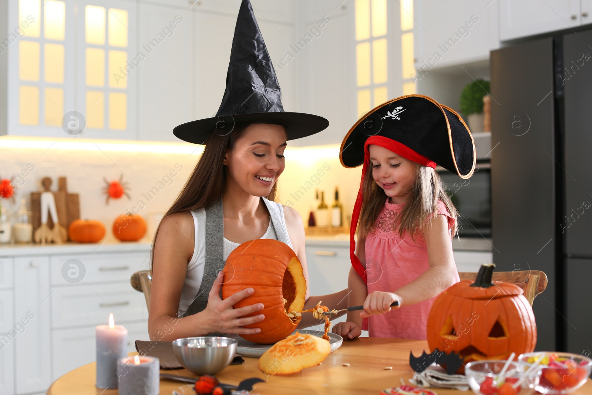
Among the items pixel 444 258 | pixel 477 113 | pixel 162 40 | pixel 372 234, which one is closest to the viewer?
pixel 444 258

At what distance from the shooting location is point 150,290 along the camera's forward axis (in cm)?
168

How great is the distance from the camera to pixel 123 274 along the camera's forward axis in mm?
3332

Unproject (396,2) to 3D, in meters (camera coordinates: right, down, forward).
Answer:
(0.65, -1.26, 3.56)

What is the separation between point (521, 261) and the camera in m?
2.69

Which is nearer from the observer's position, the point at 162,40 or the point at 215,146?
the point at 215,146

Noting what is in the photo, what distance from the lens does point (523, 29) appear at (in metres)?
2.81

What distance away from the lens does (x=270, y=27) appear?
13.4 feet

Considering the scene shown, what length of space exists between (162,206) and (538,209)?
2551mm

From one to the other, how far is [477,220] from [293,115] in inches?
68.2

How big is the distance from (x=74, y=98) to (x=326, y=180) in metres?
1.91

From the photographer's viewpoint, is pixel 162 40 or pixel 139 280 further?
pixel 162 40

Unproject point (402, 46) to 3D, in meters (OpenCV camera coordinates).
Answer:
(0.68, -0.97, 3.51)

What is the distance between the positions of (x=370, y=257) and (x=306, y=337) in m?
0.72

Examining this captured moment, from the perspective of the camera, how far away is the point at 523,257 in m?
2.68

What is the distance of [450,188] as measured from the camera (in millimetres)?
3025

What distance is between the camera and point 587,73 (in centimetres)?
252

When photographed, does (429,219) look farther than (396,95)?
No

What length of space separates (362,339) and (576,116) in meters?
1.78

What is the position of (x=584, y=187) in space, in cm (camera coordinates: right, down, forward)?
(133, -5, 252)

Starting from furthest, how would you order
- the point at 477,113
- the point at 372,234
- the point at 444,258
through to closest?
the point at 477,113
the point at 372,234
the point at 444,258

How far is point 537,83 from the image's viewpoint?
266cm

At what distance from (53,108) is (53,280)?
1.04 m
